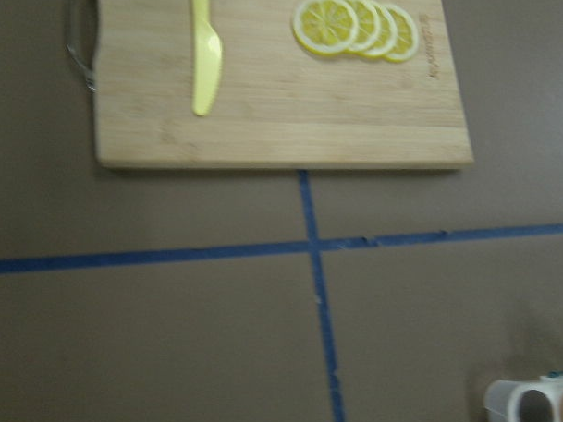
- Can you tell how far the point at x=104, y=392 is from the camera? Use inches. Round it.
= 11
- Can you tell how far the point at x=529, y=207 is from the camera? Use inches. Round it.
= 17
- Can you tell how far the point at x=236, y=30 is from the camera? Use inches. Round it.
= 14
